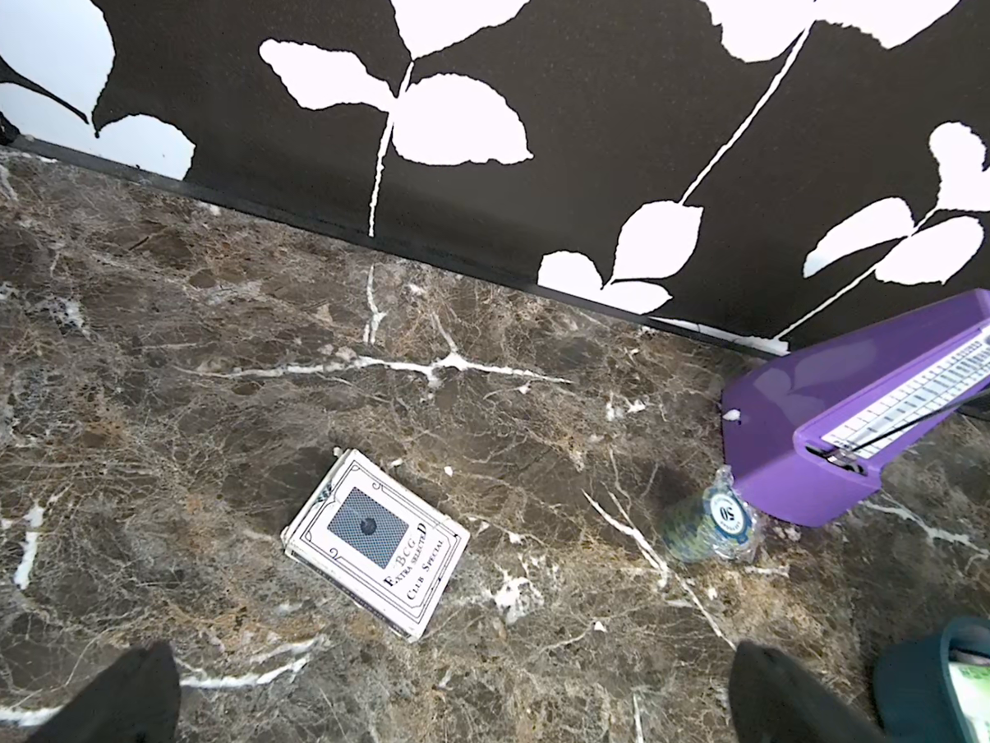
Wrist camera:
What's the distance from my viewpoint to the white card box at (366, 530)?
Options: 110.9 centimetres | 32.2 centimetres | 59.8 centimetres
32.2 centimetres
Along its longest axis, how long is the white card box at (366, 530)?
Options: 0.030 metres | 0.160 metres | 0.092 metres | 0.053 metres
0.092 metres
